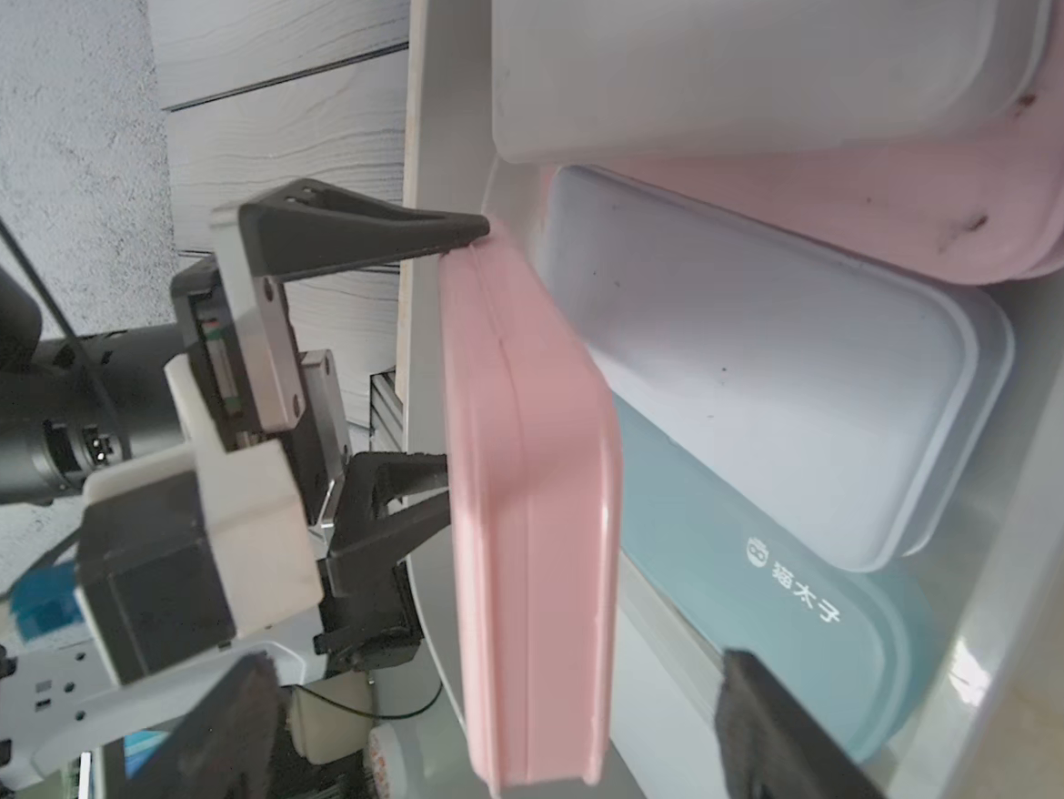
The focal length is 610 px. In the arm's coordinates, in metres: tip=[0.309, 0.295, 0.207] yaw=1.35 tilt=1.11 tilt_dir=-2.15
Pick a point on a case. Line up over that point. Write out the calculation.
Case: at (526, 494)
Where the gripper would land: (916, 507)
Offset right in the image: about -0.015 m
Offset up in the image: about 0.016 m
Image right, in the arm's axes = (cos(yaw), sin(yaw)) = (cos(1.35), sin(1.35)) = (0.219, 0.976)
Image up, in the arm's axes = (-sin(yaw), cos(yaw)) = (-0.976, 0.219)
Move = offset right * image right + offset up * image up = -0.015 * (0.219, 0.976) + 0.016 * (-0.976, 0.219) = (-0.019, -0.011) m
New position = tip + move = (0.309, 0.295) + (-0.019, -0.011) = (0.290, 0.284) m
Distance to move = sqrt((-0.019)^2 + (-0.011)^2) = 0.022 m
Lined up to begin with (within 0.02 m)? 0.022 >= 0.02, so no
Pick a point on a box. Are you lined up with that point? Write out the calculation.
Box: at (448, 21)
Where the gripper would land: (916, 507)
Offset right in the image: about -0.249 m
Offset up in the image: about 0.163 m
Image right, in the arm's axes = (cos(yaw), sin(yaw)) = (cos(1.35), sin(1.35)) = (0.219, 0.976)
Image up, in the arm's axes = (-sin(yaw), cos(yaw)) = (-0.976, 0.219)
Move = offset right * image right + offset up * image up = -0.249 * (0.219, 0.976) + 0.163 * (-0.976, 0.219) = (-0.214, -0.207) m
New position = tip + move = (0.309, 0.295) + (-0.214, -0.207) = (0.095, 0.088) m
Distance to move = sqrt((-0.214)^2 + (-0.207)^2) = 0.298 m
Lined up (within 0.02 m)? 0.298 >= 0.02, so no
